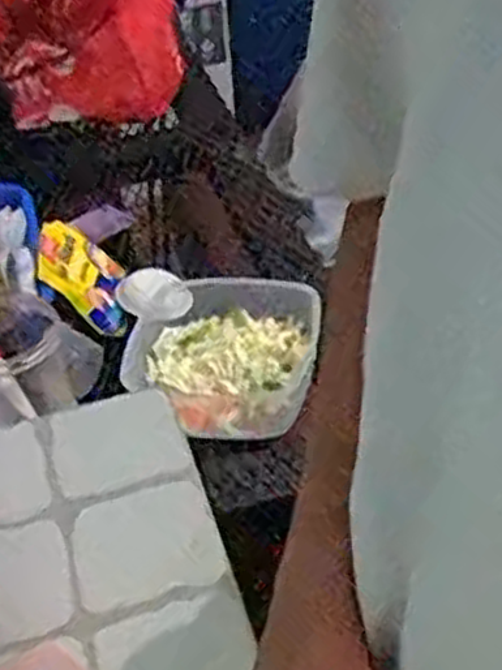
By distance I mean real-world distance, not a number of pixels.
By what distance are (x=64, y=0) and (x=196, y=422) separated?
0.638 metres

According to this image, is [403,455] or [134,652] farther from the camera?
[134,652]

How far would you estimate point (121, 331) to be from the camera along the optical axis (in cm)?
94.9

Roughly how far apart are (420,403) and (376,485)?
49 mm

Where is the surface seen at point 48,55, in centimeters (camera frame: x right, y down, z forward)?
(-24.5, -33.9, 117.8)

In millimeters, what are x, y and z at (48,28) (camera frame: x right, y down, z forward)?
(-244, -370, 1172)

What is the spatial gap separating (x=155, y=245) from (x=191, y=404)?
373mm

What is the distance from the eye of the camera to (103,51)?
1238mm

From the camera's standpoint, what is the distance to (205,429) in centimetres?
80.4

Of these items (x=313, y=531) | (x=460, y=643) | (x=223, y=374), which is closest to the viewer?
(x=460, y=643)

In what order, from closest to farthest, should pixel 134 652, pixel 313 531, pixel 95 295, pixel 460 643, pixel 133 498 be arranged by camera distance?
pixel 460 643
pixel 313 531
pixel 134 652
pixel 133 498
pixel 95 295

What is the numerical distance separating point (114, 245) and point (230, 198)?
0.221m

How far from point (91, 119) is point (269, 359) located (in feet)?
1.749

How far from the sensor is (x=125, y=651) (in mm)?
481

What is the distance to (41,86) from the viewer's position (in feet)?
3.857

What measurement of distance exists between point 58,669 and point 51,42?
89.1 cm

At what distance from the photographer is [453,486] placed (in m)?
0.294

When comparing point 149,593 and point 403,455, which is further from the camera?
point 149,593

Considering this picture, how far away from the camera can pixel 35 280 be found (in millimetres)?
898

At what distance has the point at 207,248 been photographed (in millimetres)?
1215

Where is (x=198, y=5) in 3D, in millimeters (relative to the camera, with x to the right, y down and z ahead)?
(-115, -734, 2160)

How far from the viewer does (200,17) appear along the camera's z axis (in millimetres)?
2170

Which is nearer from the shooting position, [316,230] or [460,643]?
[460,643]
